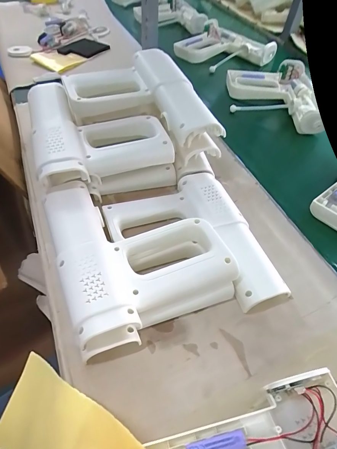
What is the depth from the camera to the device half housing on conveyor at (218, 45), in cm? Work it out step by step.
Opposite edges: (173, 44), (277, 48)
Physical size parallel to the image plane ~ 27.1 cm
Size in pixels = sqrt((277 - 173)**2 + (48 - 44)**2) = 104 px
Focal length ~ 280 px
Distance from the camera = focal length * physical size / size in pixels = 280 * 27.1 / 104 = 73.0 cm
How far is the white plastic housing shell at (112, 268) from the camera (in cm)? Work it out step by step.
Opposite edges: (66, 308), (235, 260)
Physical size parallel to the image plane ~ 21.5 cm
Size in pixels = sqrt((235 - 66)**2 + (308 - 260)**2) = 176 px
Distance from the camera = focal length * physical size / size in pixels = 280 * 21.5 / 176 = 34.2 cm
